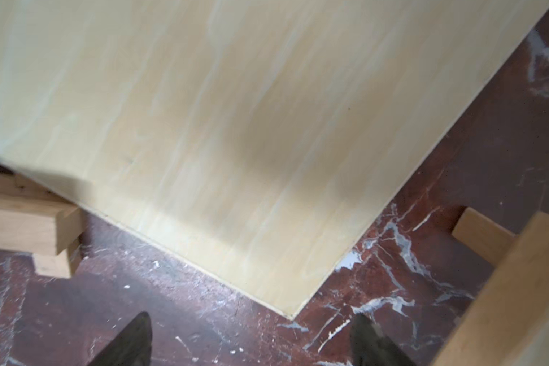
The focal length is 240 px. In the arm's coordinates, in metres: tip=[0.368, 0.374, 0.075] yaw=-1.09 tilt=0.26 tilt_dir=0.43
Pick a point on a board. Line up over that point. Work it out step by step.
Board: at (231, 105)
Going straight down, the gripper lands at: (249, 259)
Gap right in the image ≈ -0.009 m
Gap up in the image ≈ 0.079 m
Image right, in the arm's axes = (cos(yaw), sin(yaw)) = (cos(-1.09), sin(-1.09)) = (0.462, -0.887)
Image up, in the arm's axes = (-sin(yaw), cos(yaw)) = (0.887, 0.462)
Move = gap right × image right + gap up × image up = -0.009 × (0.462, -0.887) + 0.079 × (0.887, 0.462) = (0.066, 0.044) m
Goal = tip + move = (0.368, 0.374) + (0.066, 0.044) = (0.434, 0.418) m
Distance to move = √(0.066² + 0.044²) = 0.079 m
Lined up before the move (within 0.02 m)? 0.079 ≥ 0.02, so no
